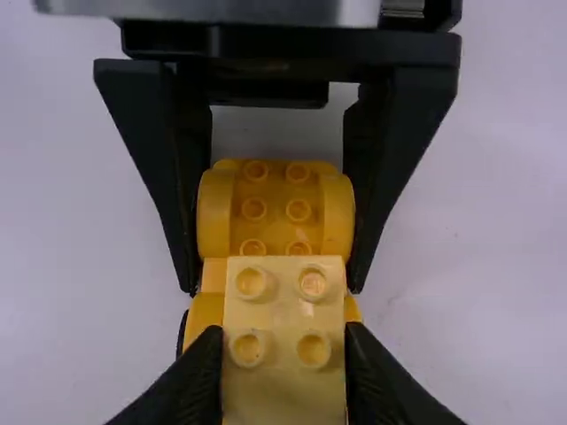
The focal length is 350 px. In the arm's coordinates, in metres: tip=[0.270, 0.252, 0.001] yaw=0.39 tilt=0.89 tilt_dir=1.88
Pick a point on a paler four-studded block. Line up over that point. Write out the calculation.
Paler four-studded block: at (284, 305)
Where the gripper would land: (287, 343)
Error right in the image ≈ -0.002 m
Error up in the image ≈ 0.009 m
Image right, in the arm's axes = (cos(yaw), sin(yaw)) = (cos(0.39), sin(0.39)) = (0.925, 0.380)
Image up, in the arm's axes = (-sin(yaw), cos(yaw)) = (-0.380, 0.925)
Move = error right × image right + error up × image up = -0.002 × (0.925, 0.380) + 0.009 × (-0.380, 0.925) = (-0.005, 0.008) m
Goal = tip + move = (0.270, 0.252) + (-0.005, 0.008) = (0.265, 0.260) m
Distance to move = √((-0.005)² + 0.008²) = 0.009 m
Lined up before moving (within 0.02 m)? 0.009 < 0.02, so yes
